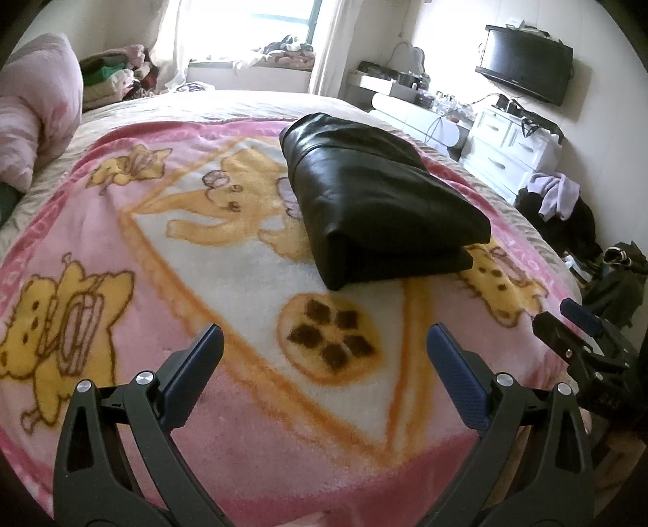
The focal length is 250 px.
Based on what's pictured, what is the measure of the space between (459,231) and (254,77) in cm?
283.9

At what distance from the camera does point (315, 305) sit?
0.217 metres

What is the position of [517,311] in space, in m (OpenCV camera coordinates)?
(0.246, 0.067, 0.241)

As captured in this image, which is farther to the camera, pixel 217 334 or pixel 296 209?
pixel 296 209

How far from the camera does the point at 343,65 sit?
2.169m

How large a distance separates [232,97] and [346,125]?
1105 millimetres

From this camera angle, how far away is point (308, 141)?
0.308 m

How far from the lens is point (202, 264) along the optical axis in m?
0.227

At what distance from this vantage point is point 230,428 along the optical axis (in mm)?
123

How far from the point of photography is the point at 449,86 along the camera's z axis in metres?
1.606

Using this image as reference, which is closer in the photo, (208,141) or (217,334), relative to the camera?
(217,334)

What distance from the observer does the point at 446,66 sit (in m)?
1.545

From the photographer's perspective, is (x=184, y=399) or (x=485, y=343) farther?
(x=485, y=343)

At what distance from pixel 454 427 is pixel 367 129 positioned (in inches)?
15.34

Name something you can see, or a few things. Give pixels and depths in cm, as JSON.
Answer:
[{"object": "pink cartoon blanket", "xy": [203, 251], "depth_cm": 24.0}, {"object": "black leather-like garment", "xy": [377, 203], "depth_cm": 21.5}]

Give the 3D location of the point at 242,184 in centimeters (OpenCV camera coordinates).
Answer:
(-12.5, -11.4, 35.9)

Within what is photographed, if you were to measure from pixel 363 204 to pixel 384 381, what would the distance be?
0.147 meters

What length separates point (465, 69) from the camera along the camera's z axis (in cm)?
138.0
